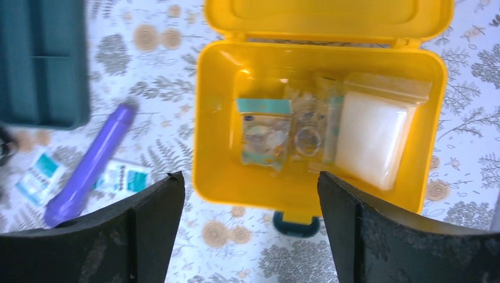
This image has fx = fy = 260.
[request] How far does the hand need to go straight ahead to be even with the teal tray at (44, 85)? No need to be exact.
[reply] approximately 25 cm
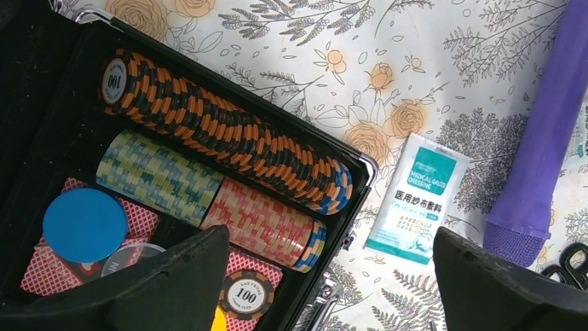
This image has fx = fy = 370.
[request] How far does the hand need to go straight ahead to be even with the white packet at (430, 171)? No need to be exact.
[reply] approximately 12 cm
